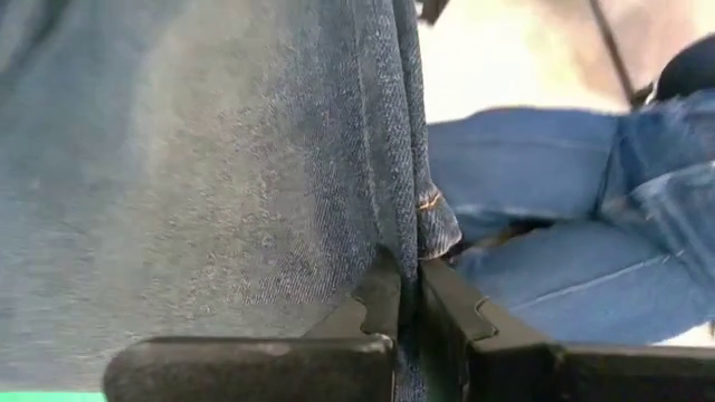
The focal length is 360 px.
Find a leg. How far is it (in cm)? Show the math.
Position in the image: (520, 158)
Edge pixels: (516, 108), (540, 217)
Size in the image = sqrt((540 - 516)**2 + (217 - 108)**2) = 112 px
Physical size ~ 19.6 cm
Distance = focal length * physical size / size in the image = 360 * 19.6 / 112 = 63.0 cm
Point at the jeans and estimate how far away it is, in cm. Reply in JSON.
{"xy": [604, 278], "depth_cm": 49.4}
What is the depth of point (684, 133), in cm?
52.1
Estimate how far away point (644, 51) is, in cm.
197.3
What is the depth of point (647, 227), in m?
0.520
